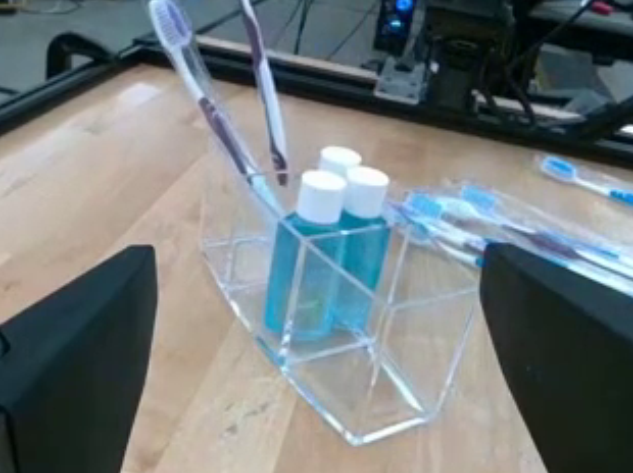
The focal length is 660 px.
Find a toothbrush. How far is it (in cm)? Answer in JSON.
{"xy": [556, 166], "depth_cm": 64.5}
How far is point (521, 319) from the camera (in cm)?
9.1
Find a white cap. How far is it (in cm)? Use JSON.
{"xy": [319, 204], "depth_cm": 32.7}
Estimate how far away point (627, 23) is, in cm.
121.7
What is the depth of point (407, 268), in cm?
43.1
